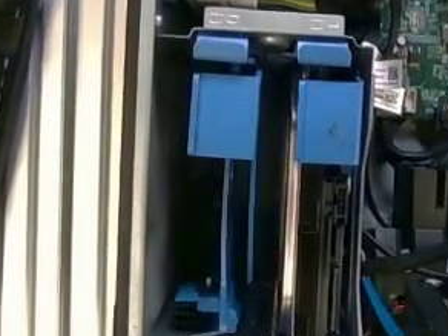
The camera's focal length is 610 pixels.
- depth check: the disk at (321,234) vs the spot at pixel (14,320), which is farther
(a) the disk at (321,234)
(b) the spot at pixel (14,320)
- (b) the spot at pixel (14,320)
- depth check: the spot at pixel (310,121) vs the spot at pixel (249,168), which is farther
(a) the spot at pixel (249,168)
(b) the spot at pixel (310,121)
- (a) the spot at pixel (249,168)
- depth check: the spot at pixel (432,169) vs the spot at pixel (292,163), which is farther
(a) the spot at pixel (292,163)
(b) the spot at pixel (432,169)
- (b) the spot at pixel (432,169)
